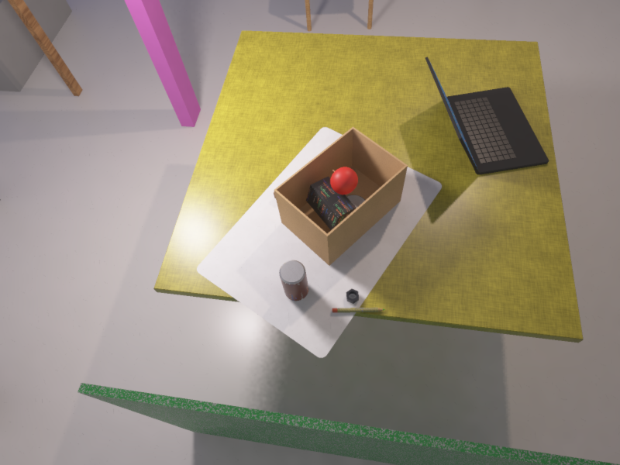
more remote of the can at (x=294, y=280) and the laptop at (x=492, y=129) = laptop
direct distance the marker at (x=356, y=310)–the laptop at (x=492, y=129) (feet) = 2.5
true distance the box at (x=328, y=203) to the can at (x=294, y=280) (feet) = 0.8
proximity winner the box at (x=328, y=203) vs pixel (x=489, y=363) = box at (x=328, y=203)
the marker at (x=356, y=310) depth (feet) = 3.8
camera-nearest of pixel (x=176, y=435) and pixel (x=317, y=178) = pixel (x=317, y=178)
